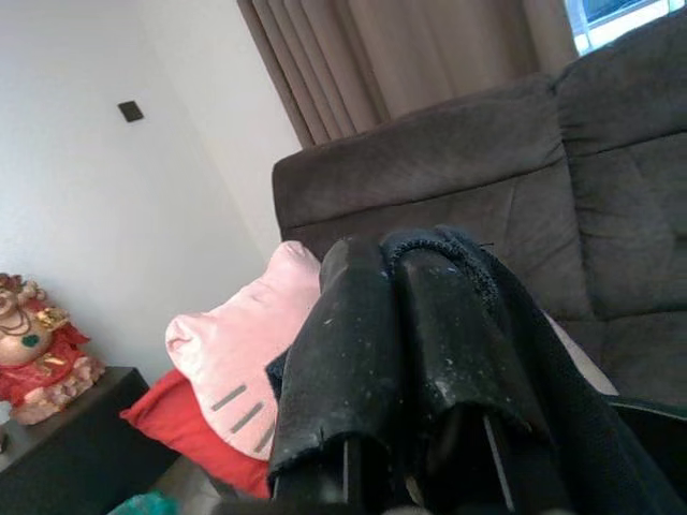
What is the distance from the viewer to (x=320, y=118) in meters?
1.54

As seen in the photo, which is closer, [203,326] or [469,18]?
[203,326]

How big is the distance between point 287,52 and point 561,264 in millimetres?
1123

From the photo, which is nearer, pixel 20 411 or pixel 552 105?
pixel 552 105

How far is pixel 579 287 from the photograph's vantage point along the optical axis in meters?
0.87

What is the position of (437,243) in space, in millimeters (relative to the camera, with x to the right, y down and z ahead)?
(20, -2, 95)

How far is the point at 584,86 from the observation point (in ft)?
2.79

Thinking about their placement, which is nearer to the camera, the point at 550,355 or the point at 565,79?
the point at 550,355

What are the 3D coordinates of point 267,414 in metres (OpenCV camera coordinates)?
(-0.140, 0.298, 0.800)

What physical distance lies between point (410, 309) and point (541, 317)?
47mm

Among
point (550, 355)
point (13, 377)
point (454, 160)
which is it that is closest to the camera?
point (550, 355)

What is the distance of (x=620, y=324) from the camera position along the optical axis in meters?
0.82

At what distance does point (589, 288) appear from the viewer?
0.86 meters

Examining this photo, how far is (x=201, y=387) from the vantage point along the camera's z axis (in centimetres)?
81.5

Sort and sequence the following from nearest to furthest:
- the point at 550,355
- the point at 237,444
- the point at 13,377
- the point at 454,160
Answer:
the point at 550,355, the point at 237,444, the point at 454,160, the point at 13,377

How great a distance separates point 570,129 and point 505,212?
207 mm

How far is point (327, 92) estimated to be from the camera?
1420 millimetres

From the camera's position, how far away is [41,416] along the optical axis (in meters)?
1.29

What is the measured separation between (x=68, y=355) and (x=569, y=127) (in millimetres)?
1555

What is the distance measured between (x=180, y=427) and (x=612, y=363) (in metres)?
0.82

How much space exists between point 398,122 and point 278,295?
1.770 ft

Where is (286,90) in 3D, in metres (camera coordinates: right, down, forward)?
(-0.207, -0.579, 1.551)

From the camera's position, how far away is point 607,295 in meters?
0.84
